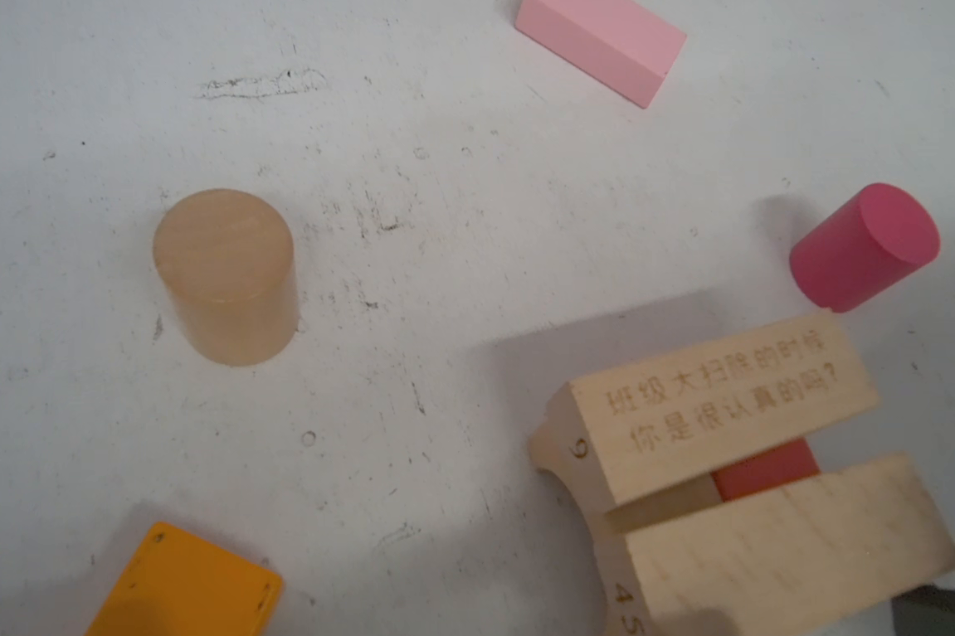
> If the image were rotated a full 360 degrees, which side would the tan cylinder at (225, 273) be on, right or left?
Left
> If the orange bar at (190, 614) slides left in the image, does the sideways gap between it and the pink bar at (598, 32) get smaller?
No
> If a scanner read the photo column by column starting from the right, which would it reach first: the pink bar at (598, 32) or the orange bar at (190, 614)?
The pink bar
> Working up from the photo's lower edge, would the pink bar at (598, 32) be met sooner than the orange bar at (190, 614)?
No
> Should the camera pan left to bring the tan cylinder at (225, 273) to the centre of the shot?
Yes
